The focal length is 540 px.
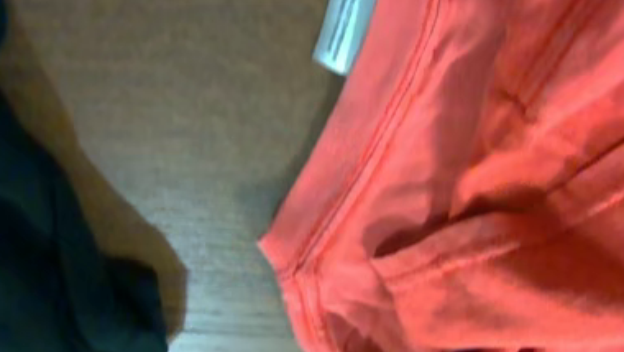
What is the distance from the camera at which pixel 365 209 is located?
0.195 meters

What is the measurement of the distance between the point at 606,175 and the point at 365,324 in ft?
0.379

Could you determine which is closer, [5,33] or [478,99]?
[478,99]

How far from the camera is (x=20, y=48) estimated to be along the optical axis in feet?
0.646

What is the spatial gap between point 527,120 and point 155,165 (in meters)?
0.134

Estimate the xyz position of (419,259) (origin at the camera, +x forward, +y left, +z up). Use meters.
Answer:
(0.190, -0.039, -0.030)

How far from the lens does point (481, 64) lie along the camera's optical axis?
16.5 centimetres

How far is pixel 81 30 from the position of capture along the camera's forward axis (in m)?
0.191

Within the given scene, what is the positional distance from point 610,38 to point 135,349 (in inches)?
8.17

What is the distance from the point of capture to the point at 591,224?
6.53 inches

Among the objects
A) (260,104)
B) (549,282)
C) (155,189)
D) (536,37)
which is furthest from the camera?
(155,189)

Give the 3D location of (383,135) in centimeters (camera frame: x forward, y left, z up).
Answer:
(18.0, -2.4, 1.3)

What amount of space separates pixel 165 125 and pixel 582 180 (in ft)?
0.478

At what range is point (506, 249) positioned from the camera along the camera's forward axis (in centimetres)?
17.5

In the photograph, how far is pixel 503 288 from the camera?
6.91 inches

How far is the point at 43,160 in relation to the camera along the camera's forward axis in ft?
0.676

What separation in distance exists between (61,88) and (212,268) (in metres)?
0.085

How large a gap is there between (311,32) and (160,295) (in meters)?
0.130

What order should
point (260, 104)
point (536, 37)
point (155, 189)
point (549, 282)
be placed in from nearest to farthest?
point (536, 37) < point (549, 282) < point (260, 104) < point (155, 189)

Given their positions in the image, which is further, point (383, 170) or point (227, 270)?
point (227, 270)

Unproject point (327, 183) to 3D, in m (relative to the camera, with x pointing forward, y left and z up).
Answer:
(0.192, -0.006, -0.003)

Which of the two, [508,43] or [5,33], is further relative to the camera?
[5,33]

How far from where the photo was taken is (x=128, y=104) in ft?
0.654
